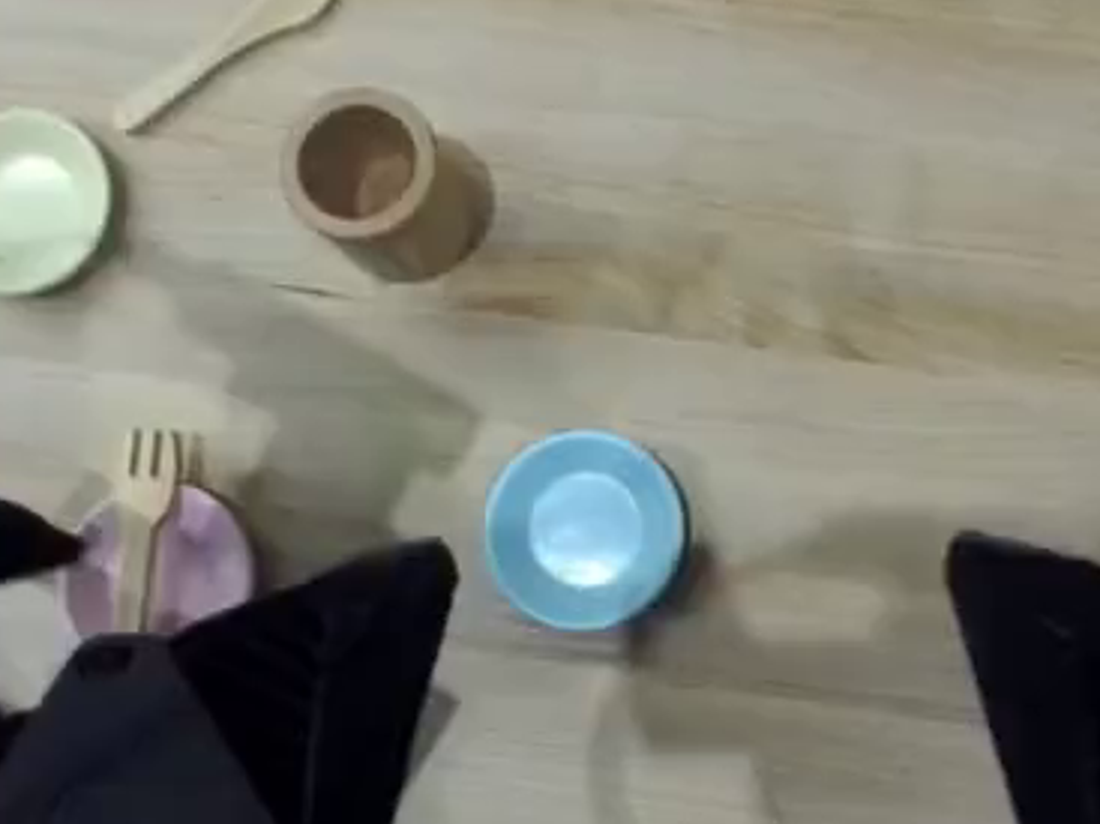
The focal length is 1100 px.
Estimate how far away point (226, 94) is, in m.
0.465
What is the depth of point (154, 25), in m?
0.470
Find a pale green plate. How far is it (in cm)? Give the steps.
Location: (13, 199)
Edges: (20, 109), (20, 295)
Apparent size = 295 - 109 = 186 px
Actual size ≈ 8.0 cm
Distance from the camera = focal length × actual size / apparent size = 1100 × 8.0 / 186 = 47.3 cm
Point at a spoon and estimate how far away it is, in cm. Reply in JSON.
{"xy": [232, 46], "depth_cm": 46.5}
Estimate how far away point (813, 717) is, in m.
0.426
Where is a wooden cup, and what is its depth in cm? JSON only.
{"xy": [370, 175], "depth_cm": 42.9}
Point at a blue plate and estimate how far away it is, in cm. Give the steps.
Location: (588, 525)
Edges: (484, 531), (690, 531)
Apparent size = 690 - 484 = 206 px
Actual size ≈ 8.1 cm
Distance from the camera = focal length × actual size / apparent size = 1100 × 8.1 / 206 = 43.3 cm
